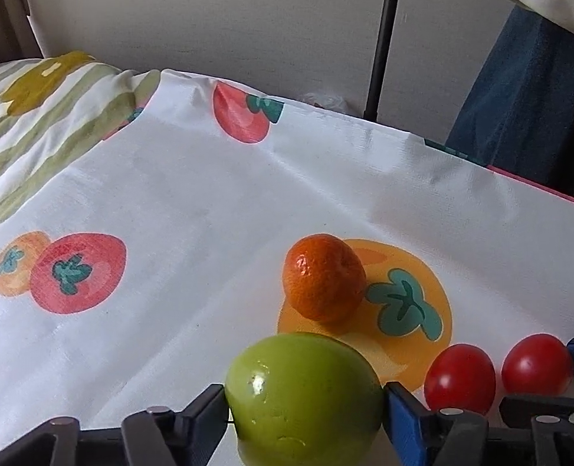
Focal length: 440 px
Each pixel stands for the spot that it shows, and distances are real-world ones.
distance from point (298, 85) to point (425, 266) is roughly 68.6 centimetres
The distance between the lens and point (298, 85) is 83.2 centimetres.
From the lens, point (314, 156) is about 25.7 centimetres away.
Along the camera's viewing axis, point (482, 165) is 19.7 centimetres out.
The depth of point (196, 95) is 32.0 centimetres.
The z-distance from the camera to point (219, 340) is 19.7 centimetres.
Of point (425, 266) and point (511, 449), the camera is farther from point (425, 266).
